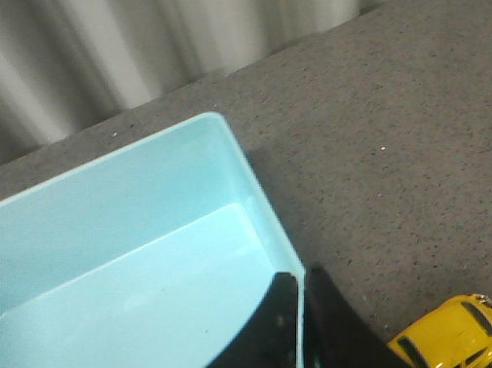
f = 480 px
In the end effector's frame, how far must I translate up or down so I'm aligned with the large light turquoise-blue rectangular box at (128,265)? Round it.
Down by 12 cm.
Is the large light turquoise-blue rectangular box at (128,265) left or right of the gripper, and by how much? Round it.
Left by 13 cm.
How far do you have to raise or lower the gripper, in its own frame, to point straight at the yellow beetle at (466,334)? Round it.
Down by 12 cm.
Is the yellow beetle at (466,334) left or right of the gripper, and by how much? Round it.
Right by 11 cm.
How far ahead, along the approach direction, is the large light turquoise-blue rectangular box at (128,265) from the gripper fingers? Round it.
Approximately 25 cm.
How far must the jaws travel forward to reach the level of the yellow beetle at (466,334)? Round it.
Approximately 15 cm.
